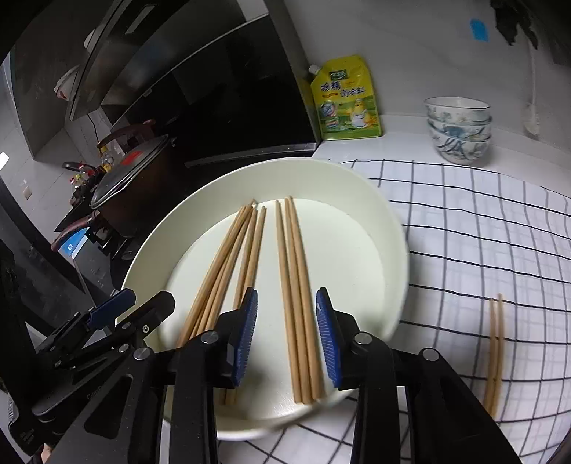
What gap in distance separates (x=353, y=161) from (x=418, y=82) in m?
0.225

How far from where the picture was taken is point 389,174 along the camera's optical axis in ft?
0.966

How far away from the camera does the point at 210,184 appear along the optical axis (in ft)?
0.952

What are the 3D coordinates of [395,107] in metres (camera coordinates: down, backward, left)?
(-0.252, -0.362, -0.218)

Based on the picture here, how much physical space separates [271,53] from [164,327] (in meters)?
0.460

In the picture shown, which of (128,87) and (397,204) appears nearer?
(397,204)

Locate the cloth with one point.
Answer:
[487, 228]

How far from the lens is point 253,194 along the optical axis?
0.999 feet

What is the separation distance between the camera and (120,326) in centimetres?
10.2

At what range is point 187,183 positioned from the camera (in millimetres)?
365

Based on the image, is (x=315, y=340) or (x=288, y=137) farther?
(x=288, y=137)

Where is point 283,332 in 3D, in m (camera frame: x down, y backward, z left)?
(0.085, -0.178, 0.001)

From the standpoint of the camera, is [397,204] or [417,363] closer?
[417,363]

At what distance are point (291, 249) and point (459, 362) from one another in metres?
0.200

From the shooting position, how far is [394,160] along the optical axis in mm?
301

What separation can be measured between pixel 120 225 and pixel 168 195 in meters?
0.104

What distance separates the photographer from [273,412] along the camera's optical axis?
5.13 inches

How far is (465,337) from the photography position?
13.4 cm
